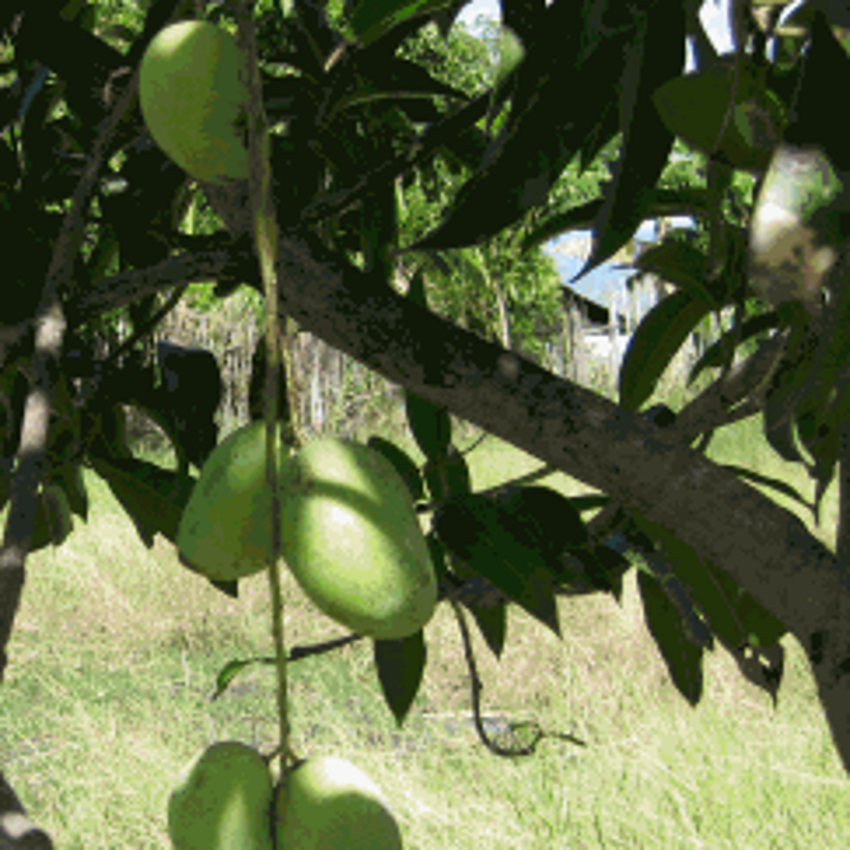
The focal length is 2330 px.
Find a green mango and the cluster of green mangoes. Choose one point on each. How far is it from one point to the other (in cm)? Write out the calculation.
Green mango: pixel (358, 540), depth: about 109.6 cm
Cluster of green mangoes: pixel (316, 547), depth: about 110.0 cm
Difference across the image: about 2.0 cm
Depth difference = 110.0 - 109.6 = 0.4 cm
Straight-line distance = sqrt(difference across the image^2 + depth difference^2) = sqrt(2.0^2 + 0.4^2) = 2.0 cm
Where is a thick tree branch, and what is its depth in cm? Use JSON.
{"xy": [568, 435], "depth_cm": 157.7}
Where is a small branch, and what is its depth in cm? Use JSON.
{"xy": [26, 512], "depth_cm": 131.0}
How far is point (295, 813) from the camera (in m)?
1.205
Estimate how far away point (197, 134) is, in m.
1.142
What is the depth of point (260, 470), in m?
1.142
